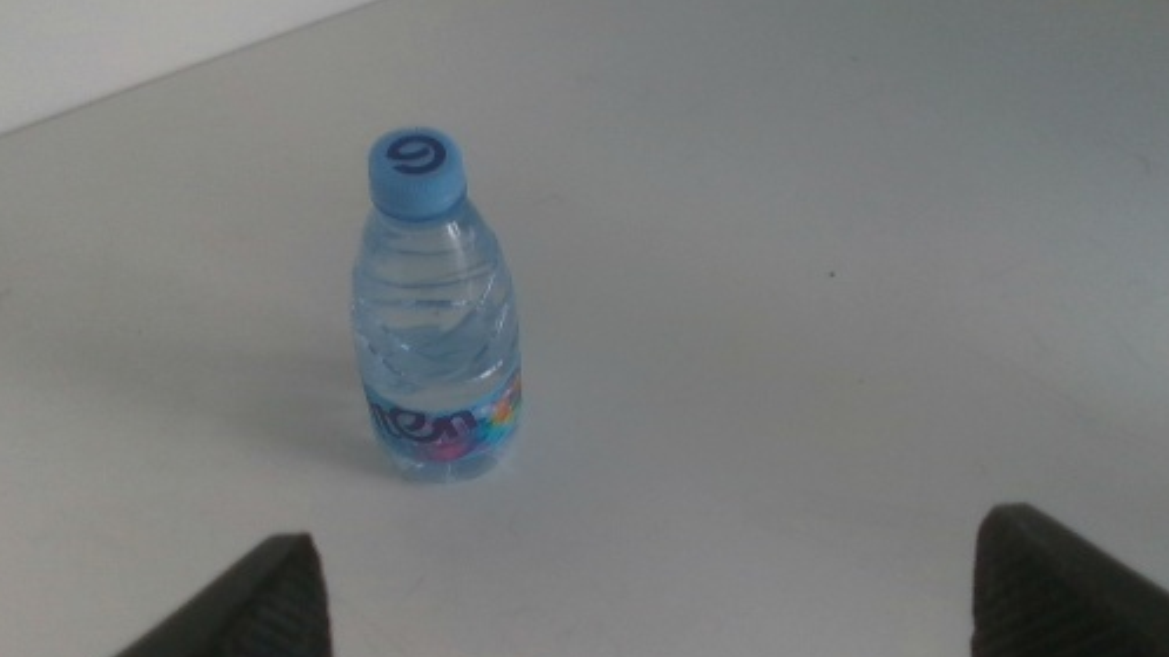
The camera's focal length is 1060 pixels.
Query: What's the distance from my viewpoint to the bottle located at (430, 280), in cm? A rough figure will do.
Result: 39 cm
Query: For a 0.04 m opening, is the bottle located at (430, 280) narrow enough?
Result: no
